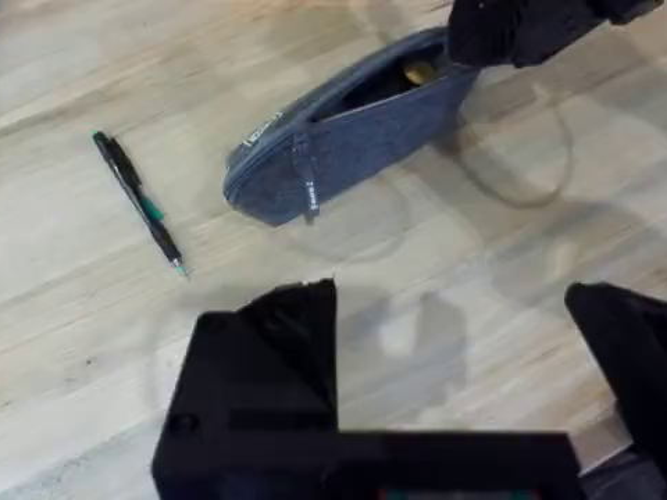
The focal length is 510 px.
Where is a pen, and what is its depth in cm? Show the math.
Position in the image: (121, 165)
Edges: (99, 132), (186, 271)
Size in pixels = √((186 - 99)² + (271 - 132)²) = 164 px
Physical size ≈ 13.9 cm
Depth = focal length × physical size / size in pixels = 510 × 13.9 / 164 = 43.2 cm
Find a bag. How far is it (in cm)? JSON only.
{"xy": [380, 110], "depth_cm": 37.9}
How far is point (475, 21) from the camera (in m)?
0.35
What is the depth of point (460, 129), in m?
0.48
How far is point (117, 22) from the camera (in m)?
0.45
